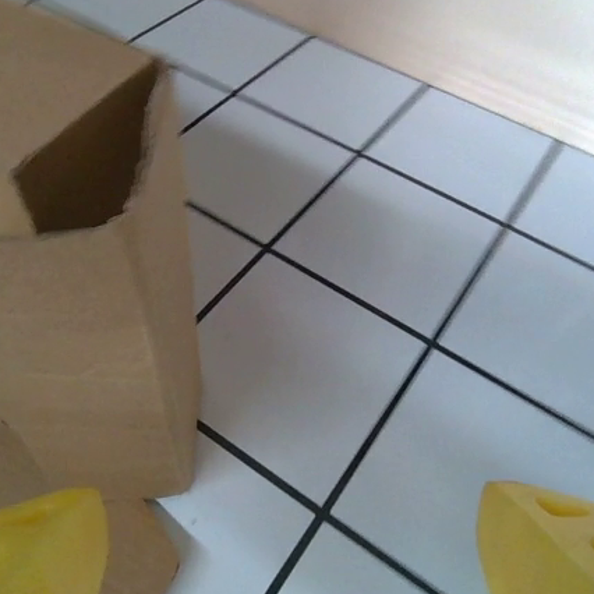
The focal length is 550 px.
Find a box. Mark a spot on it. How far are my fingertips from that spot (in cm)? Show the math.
Where the fingertips would meet: pixel (289, 514), depth ≈ 9.3 cm
Box: pixel (41, 124), depth ≈ 11.2 cm
Forward = object depth − fingertip depth = 11.2 − 9.3 = 1.9 cm
Right of the fingertips ≈ -5.0 cm
Down from the fingertips ≈ -7.2 cm
Total distance = √(forward² + right² + down²) = √(1.9² + (-5.0)² + (-7.2)²) = 9.0 cm
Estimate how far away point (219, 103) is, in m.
0.371
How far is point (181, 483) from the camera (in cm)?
20.9
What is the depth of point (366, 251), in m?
0.301
